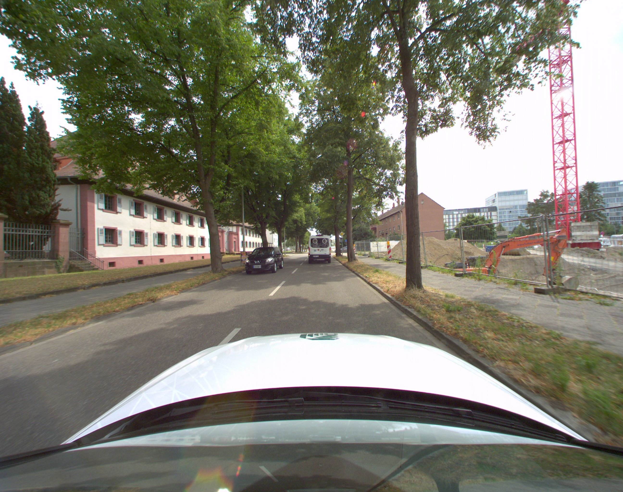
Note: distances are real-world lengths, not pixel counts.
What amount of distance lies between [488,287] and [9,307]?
13.3m

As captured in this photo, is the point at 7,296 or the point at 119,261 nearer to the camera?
the point at 7,296

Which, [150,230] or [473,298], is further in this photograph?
[150,230]

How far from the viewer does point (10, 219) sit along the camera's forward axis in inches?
572

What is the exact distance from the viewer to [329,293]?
7.39 meters

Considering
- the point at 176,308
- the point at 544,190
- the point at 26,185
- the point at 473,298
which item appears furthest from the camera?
the point at 544,190

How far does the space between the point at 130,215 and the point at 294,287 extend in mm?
22509

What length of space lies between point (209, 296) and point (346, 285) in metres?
4.77

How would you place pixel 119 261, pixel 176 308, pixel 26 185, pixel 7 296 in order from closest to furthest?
pixel 176 308
pixel 7 296
pixel 26 185
pixel 119 261

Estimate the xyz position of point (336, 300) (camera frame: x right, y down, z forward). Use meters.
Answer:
(0.57, 1.55, 6.57)

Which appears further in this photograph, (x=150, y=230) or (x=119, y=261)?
(x=150, y=230)

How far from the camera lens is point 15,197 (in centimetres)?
1461

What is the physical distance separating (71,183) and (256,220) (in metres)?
15.3

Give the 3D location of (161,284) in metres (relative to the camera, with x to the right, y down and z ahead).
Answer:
(-6.67, 1.68, 10.05)

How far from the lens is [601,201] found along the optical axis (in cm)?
6831

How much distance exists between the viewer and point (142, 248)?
24.0 meters

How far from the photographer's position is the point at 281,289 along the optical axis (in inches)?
326

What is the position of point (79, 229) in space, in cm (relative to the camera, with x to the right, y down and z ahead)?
(-1855, -121, 1833)

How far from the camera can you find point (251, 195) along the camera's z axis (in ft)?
79.5

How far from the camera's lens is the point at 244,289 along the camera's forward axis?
8464 mm

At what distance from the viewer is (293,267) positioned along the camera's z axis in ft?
55.6

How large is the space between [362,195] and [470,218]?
66114 mm

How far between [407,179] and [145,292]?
9.39 metres
